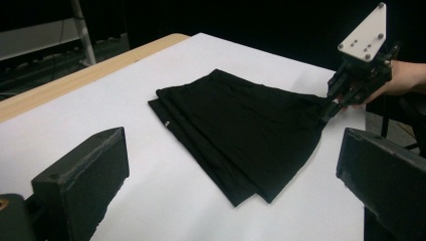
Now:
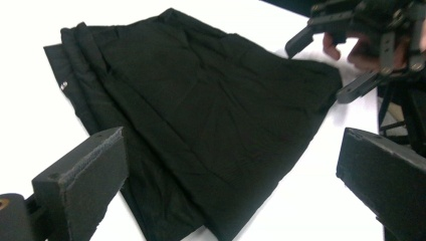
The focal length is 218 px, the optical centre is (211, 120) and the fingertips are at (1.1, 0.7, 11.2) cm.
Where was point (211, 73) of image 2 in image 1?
[249, 111]
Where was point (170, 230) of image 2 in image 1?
[241, 193]
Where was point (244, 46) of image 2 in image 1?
[268, 91]
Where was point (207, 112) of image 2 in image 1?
[250, 135]
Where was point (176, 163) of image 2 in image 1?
[238, 161]
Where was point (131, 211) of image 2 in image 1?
[217, 185]
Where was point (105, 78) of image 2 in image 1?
[192, 118]
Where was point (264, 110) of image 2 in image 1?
[284, 132]
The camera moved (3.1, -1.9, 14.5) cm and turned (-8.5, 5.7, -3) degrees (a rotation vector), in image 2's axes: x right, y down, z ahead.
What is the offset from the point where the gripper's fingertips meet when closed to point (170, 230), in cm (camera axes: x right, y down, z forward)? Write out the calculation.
Same point in image 1: (241, 193)
Lens distortion: small
Corrected for the turn = (241, 193) rotated by (8.5, -5.7, 3) degrees = (216, 159)
Parallax in y = 159 - 230 = -71 px
Pixels from centre = 159 - 120 = 39 px
Depth = (focal length * move down - pixels from centre * move ahead) / parallax = (218 * (-1.9) - 39 * 14.5) / (-71) = (-414.2 - 565.5) / (-71) = -979.7 / (-71) = 13.8 cm
Right of the camera = (x - centre x) * depth / focal length = (170 - 211) * 13.8 / 218 = -2.6 cm
Down from the camera = (y - centre y) * depth / focal length = (230 - 120) * 13.8 / 218 = 7.0 cm
From the fingertips = (right, down, depth) - fingertips = (-2.6, 7.0, 13.8) - (1.1, 0.7, 11.2) = (-3.7, 6.3, 2.6) cm
Between the fingers? no
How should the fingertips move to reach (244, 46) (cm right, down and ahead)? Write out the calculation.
Same point in image 1: (268, 91)
Lens distortion: small
Corrected for the turn = (268, 91) rotated by (8.5, -5.7, 3) degrees = (249, 61)
Parallax in y = 61 - 46 = 15 px
Pixels from centre = 61 - 120 = -59 px
Depth = (focal length * move down - pixels from centre * move ahead) / parallax = (218 * (-1.9) - (-59) * 14.5) / 15 = (-414.2 - (-855.5)) / 15 = 441.3 / 15 = 29.4 cm
Right of the camera = (x - centre x) * depth / focal length = (244 - 211) * 29.4 / 218 = 4.5 cm
Down from the camera = (y - centre y) * depth / focal length = (46 - 120) * 29.4 / 218 = -10.0 cm
From the fingertips = (right, down, depth) - fingertips = (4.5, -10.0, 29.4) - (1.1, 0.7, 11.2) = (3.4, -10.7, 18.2) cm
Between the fingers? no
